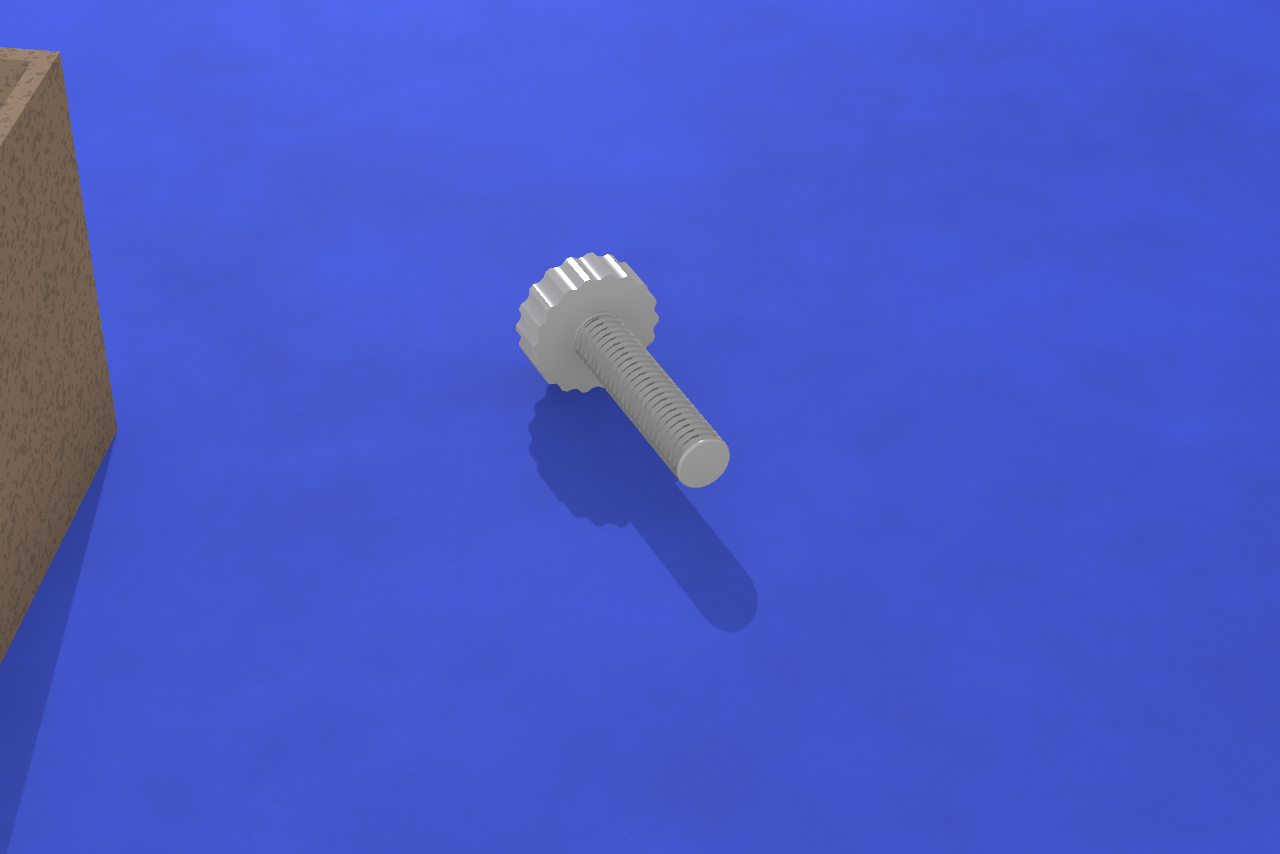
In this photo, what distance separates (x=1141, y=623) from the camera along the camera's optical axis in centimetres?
71.5

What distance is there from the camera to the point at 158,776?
0.674 m

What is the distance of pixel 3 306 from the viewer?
2.247ft

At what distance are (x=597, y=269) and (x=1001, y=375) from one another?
0.120m

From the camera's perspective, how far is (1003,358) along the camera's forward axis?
2.640ft

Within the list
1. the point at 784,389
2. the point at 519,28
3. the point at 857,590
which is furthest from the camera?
the point at 519,28

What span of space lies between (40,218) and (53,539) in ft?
0.287

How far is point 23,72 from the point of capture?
707 millimetres

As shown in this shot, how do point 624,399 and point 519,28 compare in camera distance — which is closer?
point 624,399

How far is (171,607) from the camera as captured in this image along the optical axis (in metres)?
0.722

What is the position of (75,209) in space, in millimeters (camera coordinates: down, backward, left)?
(-56, -730, 146)

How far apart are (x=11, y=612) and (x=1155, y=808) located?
0.286 metres

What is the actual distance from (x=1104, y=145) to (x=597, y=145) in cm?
16.1

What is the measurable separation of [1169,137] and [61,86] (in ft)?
1.199

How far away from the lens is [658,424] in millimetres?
743

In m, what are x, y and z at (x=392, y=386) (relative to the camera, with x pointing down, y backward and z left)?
(-0.011, -0.796, 0.070)

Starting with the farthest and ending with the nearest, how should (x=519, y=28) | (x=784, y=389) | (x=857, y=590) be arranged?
1. (x=519, y=28)
2. (x=784, y=389)
3. (x=857, y=590)

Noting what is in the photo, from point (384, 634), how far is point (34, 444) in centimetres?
10.1

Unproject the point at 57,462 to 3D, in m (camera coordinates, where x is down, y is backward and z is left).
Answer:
(0.009, -0.734, 0.152)

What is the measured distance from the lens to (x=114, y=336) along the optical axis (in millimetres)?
816

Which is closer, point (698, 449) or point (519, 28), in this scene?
point (698, 449)

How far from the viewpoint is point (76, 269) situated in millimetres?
735

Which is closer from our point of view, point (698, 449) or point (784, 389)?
point (698, 449)
